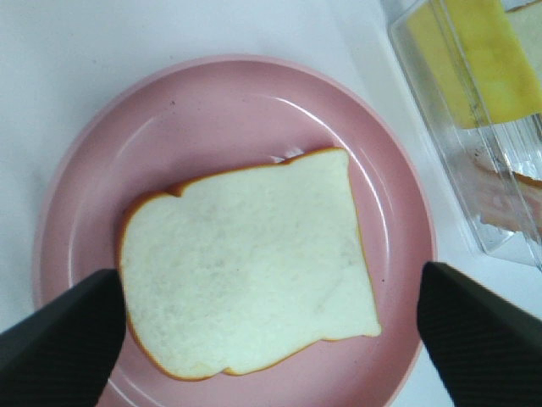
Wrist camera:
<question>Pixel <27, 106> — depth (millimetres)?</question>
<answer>205 millimetres</answer>
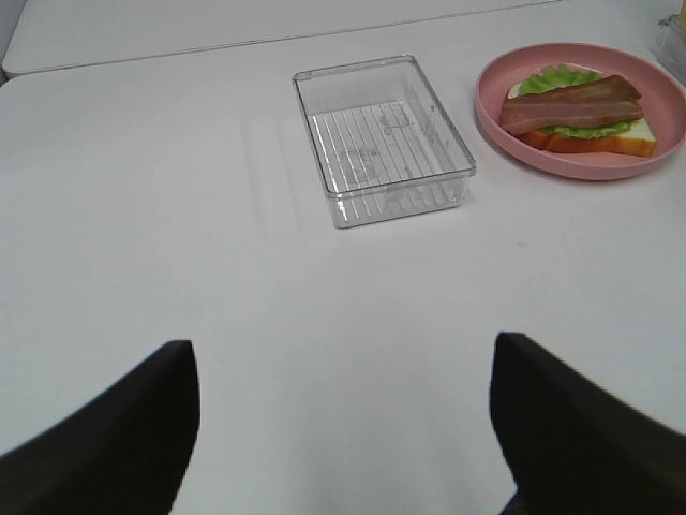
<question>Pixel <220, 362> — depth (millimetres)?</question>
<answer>395 millimetres</answer>
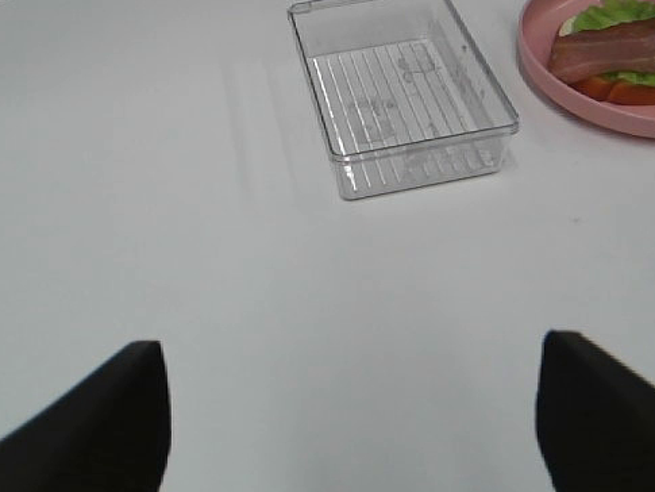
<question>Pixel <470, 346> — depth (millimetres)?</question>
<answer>401 millimetres</answer>
